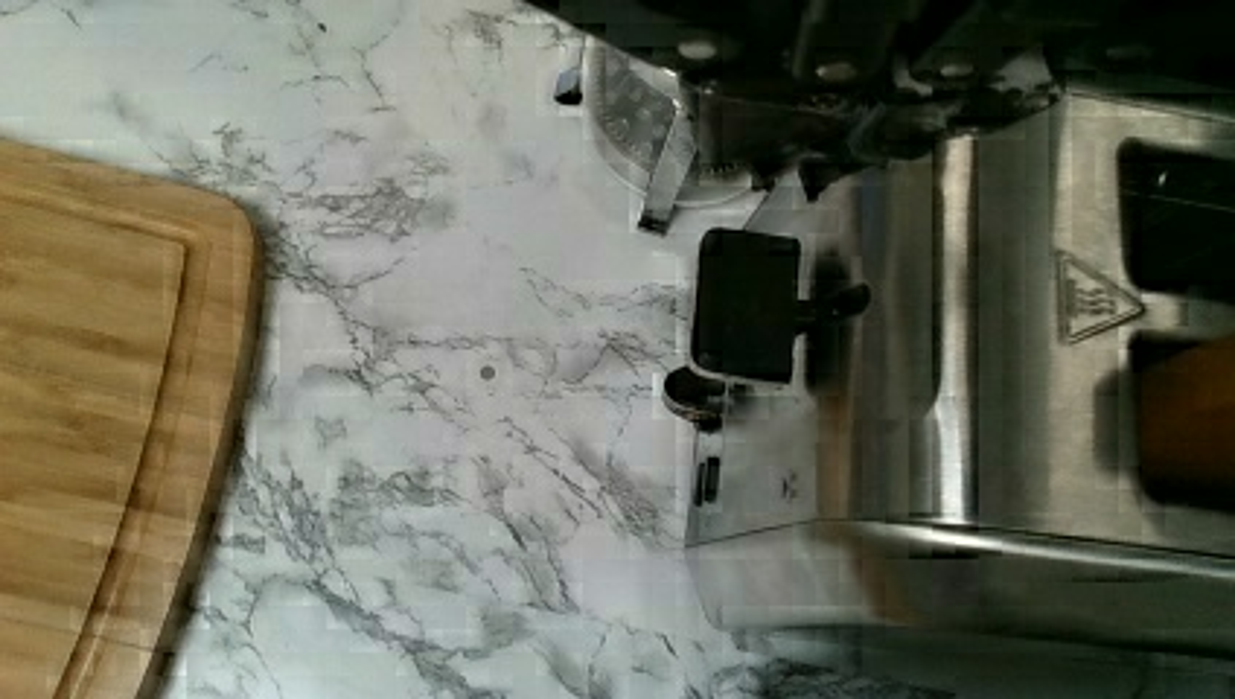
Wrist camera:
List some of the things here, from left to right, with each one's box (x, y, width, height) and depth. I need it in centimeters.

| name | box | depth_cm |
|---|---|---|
| wooden cutting board | [0, 143, 259, 556] | 34.0 |
| silver toaster | [687, 87, 548, 565] | 19.8 |

